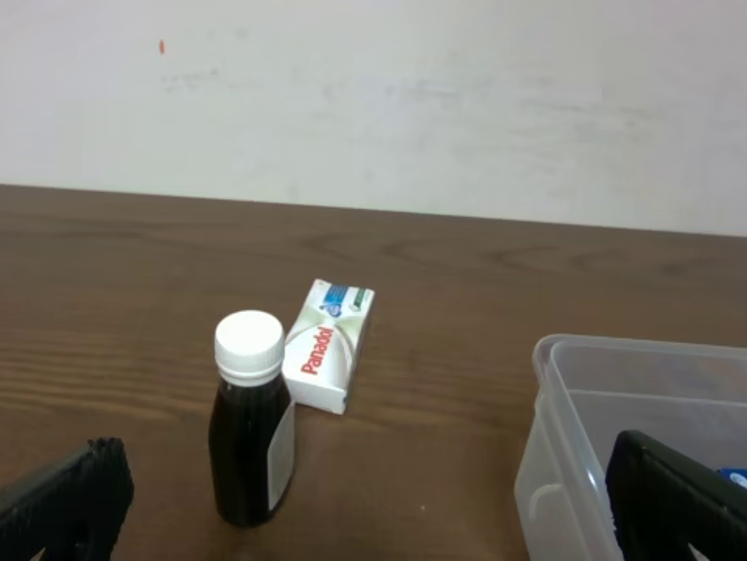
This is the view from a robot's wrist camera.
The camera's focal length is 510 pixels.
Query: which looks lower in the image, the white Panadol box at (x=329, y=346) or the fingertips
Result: The fingertips
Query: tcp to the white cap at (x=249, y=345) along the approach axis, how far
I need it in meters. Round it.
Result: 0.11 m
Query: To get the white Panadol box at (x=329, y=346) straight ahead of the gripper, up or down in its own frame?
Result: Down
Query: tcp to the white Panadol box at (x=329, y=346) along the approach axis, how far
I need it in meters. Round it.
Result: 0.22 m
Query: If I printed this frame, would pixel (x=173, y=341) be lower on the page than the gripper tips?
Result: No
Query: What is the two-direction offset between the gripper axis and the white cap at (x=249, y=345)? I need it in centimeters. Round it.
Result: Left: 4 cm and down: 5 cm
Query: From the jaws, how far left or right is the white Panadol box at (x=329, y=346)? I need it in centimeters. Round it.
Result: Left: 2 cm
